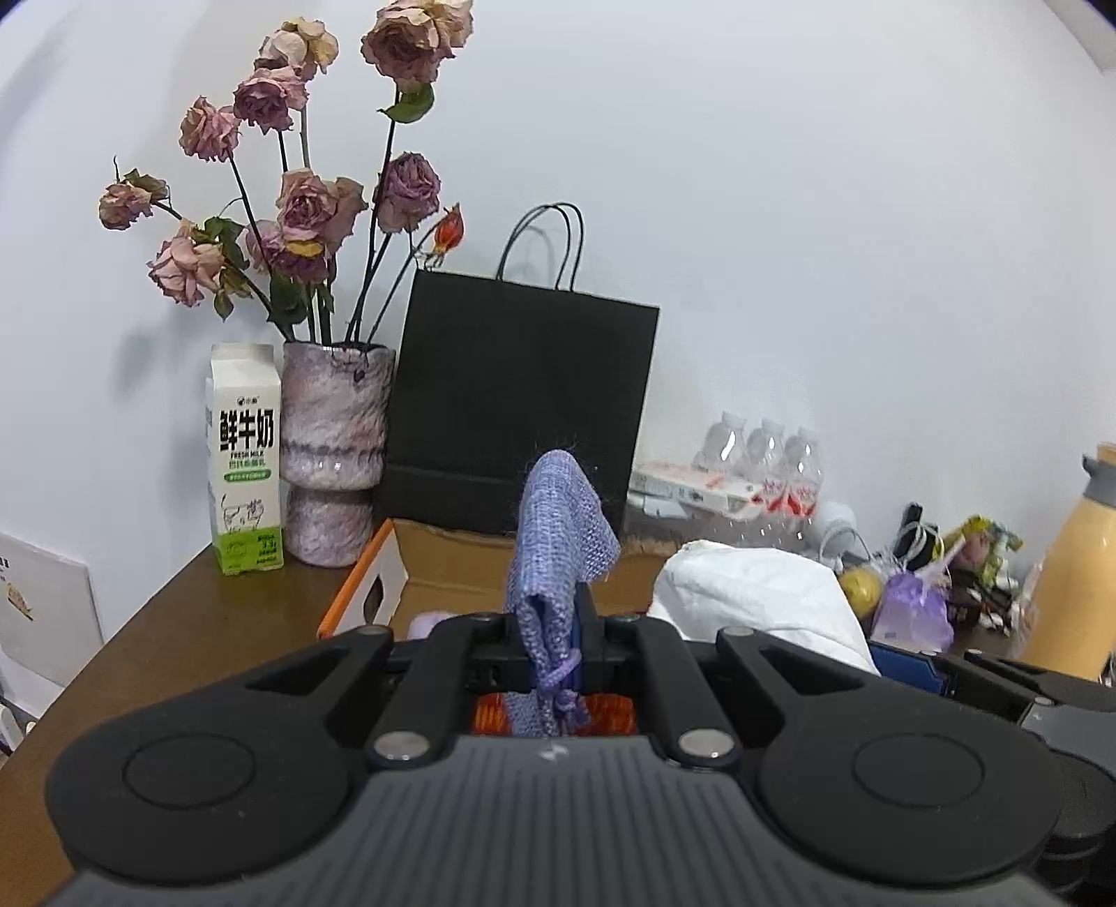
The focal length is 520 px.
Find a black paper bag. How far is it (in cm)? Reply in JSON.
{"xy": [524, 405], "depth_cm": 52.6}
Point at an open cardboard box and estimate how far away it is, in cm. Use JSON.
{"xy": [446, 566], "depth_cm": 54.0}
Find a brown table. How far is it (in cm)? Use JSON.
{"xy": [174, 628], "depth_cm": 35.7}
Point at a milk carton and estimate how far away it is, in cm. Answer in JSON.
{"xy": [244, 460], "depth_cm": 45.6}
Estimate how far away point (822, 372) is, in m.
0.677
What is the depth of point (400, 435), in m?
0.518
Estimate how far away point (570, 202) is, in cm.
58.7
